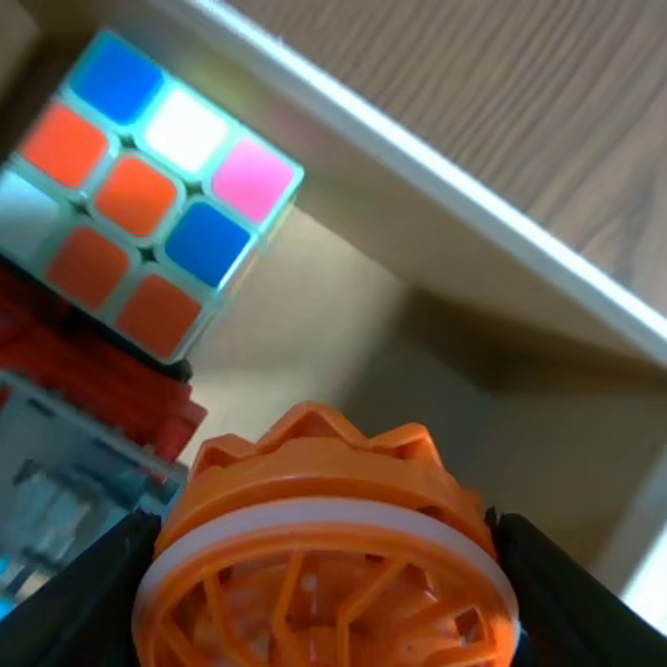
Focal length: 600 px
### Trimming one side off the image so that the colour cube at (138, 197) is cut out, which side goes, the right or left?
a) left
b) right
a

### To reach the orange ribbed round toy starting at the colour cube at (138, 197), which would be the wrong way to move in the image, left or right?
a) left
b) right
a

### To stretch a string straight from the camera to one object, which needs the longer string, the colour cube at (138, 197) or the orange ribbed round toy?
a) the orange ribbed round toy
b) the colour cube
b

### If a torch held at the camera lights two identical objects, which ends up lit more strongly, the orange ribbed round toy or the colour cube at (138, 197)?
a) the orange ribbed round toy
b) the colour cube
a

### Turn the image upside down: which of the orange ribbed round toy or the colour cube at (138, 197) would now appear lower?
a) the orange ribbed round toy
b) the colour cube
b

